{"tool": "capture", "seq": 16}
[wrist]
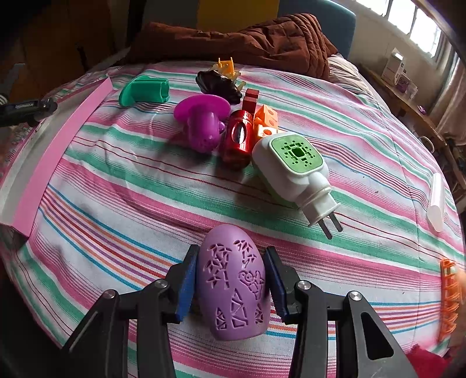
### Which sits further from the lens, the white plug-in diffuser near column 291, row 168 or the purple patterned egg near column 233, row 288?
The white plug-in diffuser

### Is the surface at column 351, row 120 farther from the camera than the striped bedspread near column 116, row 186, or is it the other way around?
The surface at column 351, row 120

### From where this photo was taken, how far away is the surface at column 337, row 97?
266 mm

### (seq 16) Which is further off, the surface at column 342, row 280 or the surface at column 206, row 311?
The surface at column 342, row 280

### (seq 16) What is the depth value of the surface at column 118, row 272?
105 mm

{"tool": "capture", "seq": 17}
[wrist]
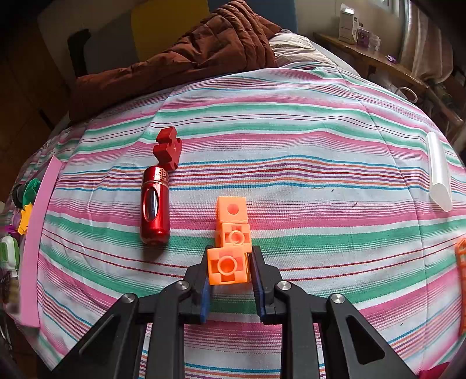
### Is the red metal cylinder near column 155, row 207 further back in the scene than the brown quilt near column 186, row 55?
No

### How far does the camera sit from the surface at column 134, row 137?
213 mm

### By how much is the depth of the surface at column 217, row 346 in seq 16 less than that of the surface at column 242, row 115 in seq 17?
117 mm

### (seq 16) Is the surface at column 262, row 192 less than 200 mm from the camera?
Yes

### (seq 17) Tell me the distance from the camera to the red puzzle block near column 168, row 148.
157 mm

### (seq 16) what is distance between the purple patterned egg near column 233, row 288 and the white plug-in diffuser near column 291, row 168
83 mm

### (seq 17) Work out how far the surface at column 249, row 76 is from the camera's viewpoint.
248 mm

